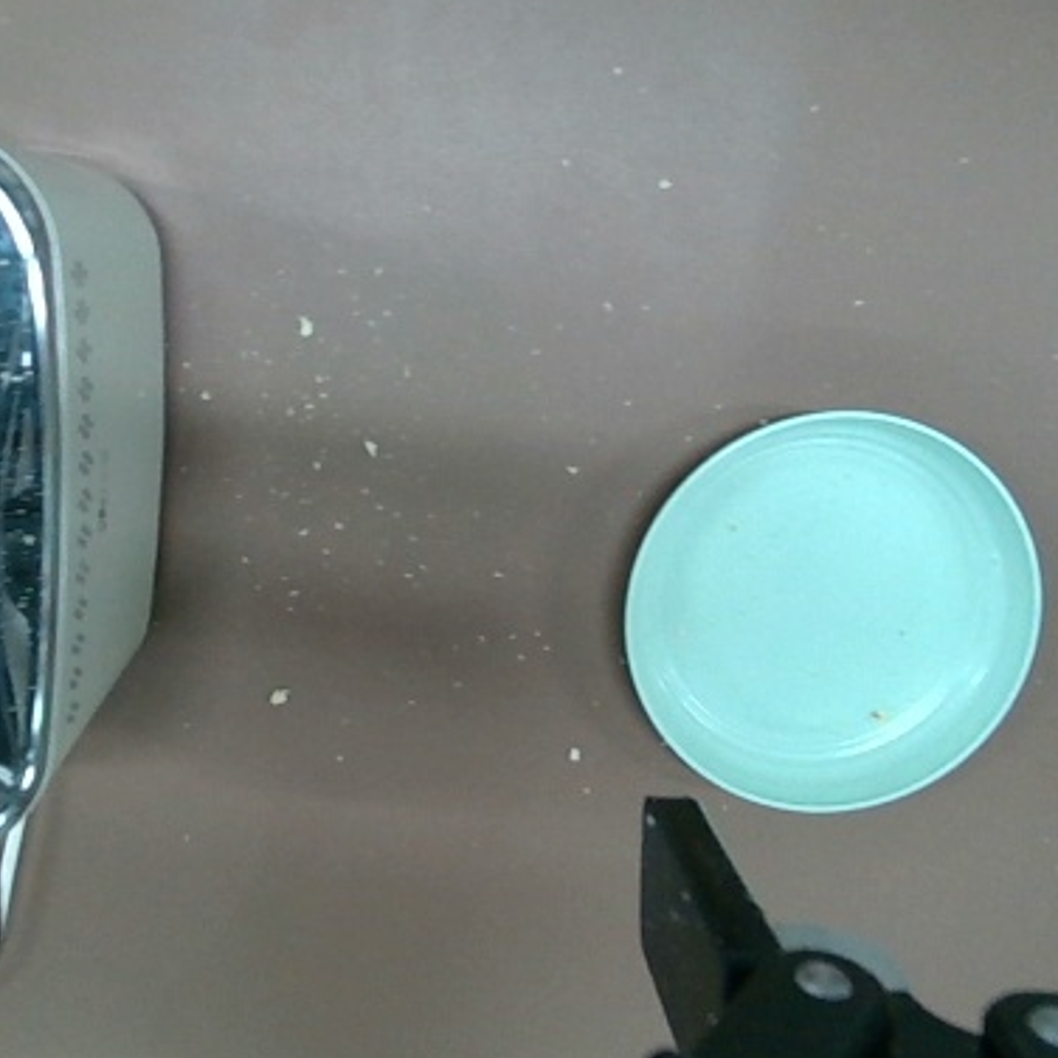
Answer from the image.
depth of the mint-green plate (cm):
53.0
the mint-green plate est. width (cm):
19.7
